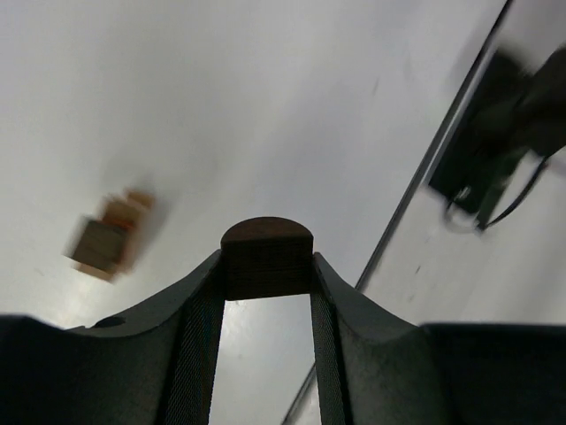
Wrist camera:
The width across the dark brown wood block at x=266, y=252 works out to 35 mm.
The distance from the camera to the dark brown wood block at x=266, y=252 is 131 mm.
